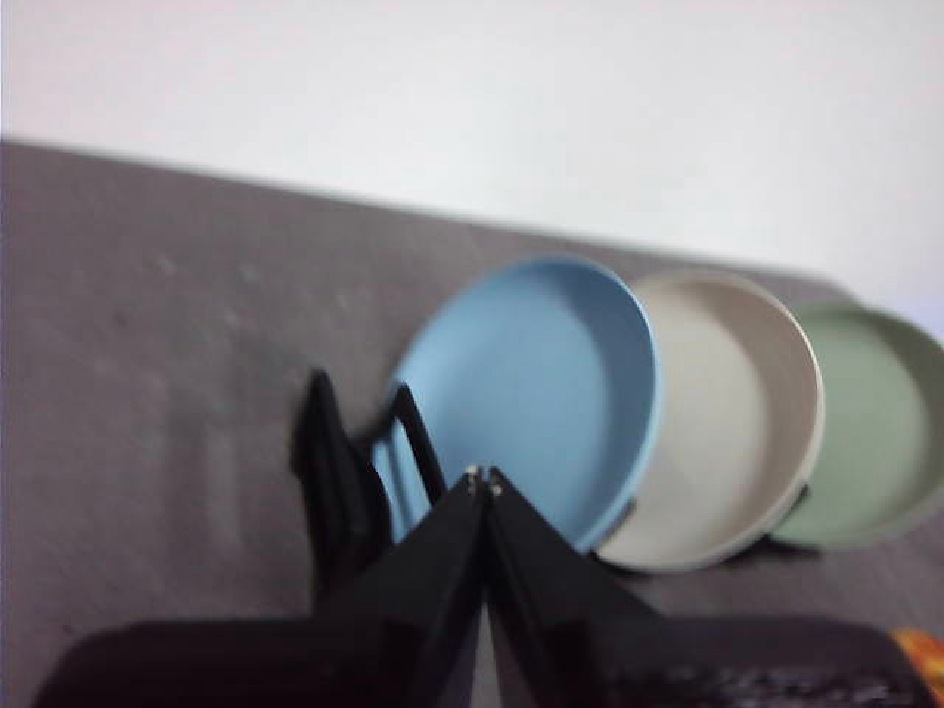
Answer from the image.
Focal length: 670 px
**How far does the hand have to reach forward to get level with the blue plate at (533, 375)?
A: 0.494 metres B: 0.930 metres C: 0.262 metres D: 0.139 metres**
C

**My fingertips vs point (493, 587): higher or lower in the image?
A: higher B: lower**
A

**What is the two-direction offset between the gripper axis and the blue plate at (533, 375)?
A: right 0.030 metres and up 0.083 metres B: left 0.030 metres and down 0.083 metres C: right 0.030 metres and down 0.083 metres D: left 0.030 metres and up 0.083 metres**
C

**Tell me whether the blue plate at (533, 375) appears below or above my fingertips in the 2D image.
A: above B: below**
A

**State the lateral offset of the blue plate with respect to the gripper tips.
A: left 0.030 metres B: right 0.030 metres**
B

